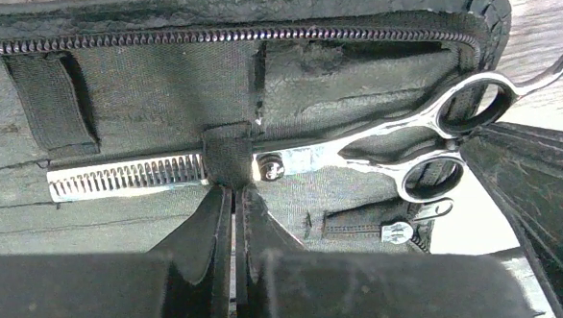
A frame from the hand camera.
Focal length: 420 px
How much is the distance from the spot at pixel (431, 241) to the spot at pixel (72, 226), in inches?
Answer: 6.1 in
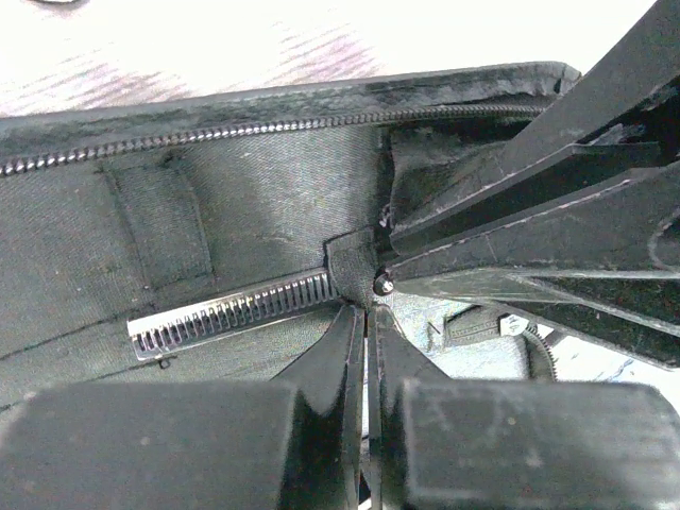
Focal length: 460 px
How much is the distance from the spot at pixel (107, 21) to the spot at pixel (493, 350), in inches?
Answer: 6.7 in
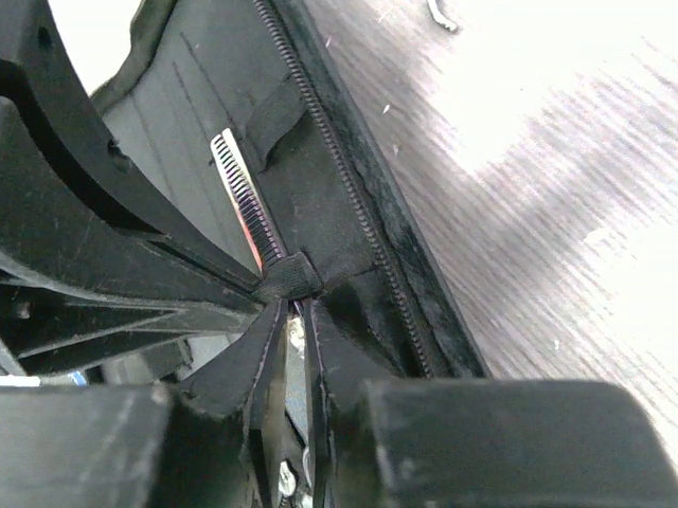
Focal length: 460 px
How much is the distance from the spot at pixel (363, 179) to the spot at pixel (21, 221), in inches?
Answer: 3.6 in
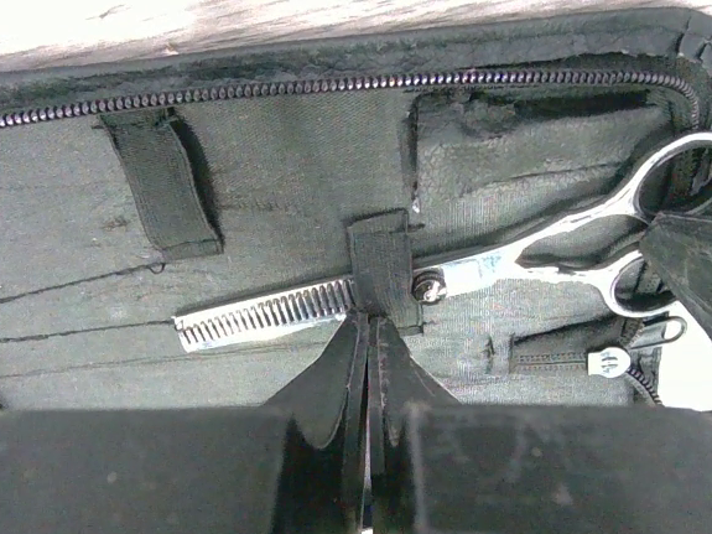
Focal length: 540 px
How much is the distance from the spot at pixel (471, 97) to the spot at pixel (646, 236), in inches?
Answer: 2.3 in
